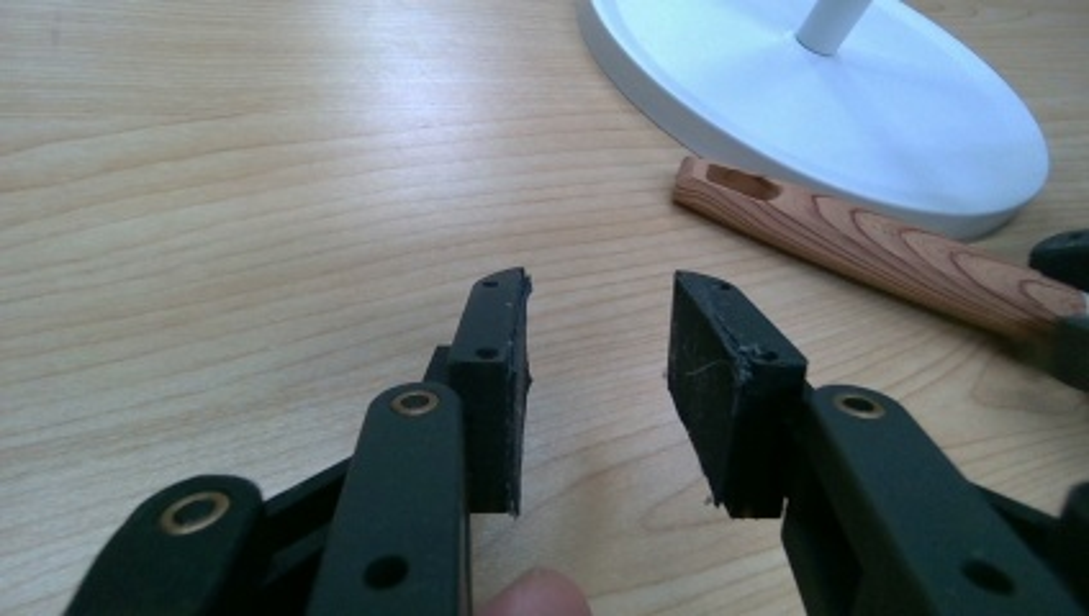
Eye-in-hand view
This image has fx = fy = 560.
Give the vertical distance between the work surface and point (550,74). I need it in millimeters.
0 mm
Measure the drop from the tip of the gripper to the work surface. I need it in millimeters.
16 mm
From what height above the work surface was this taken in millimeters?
108 mm
